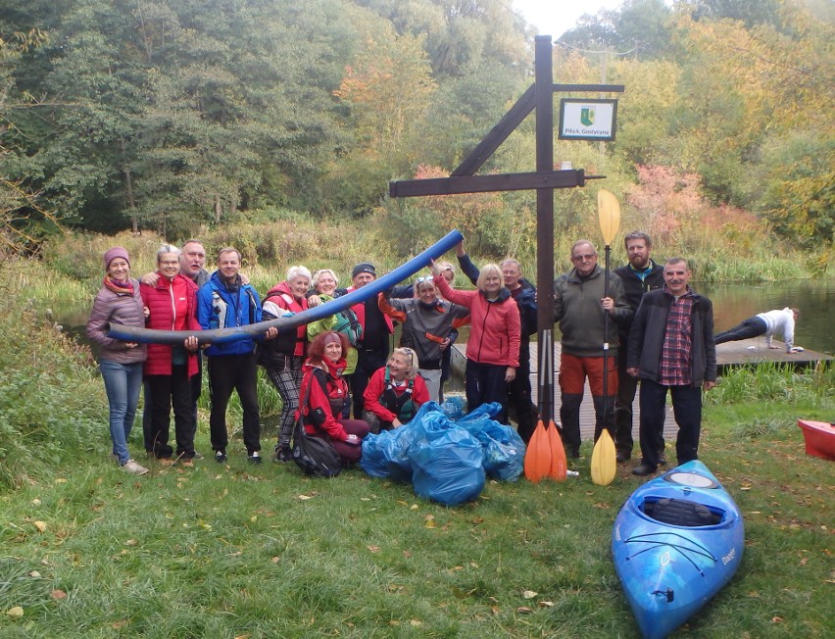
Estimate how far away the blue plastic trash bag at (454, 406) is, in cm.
598.0
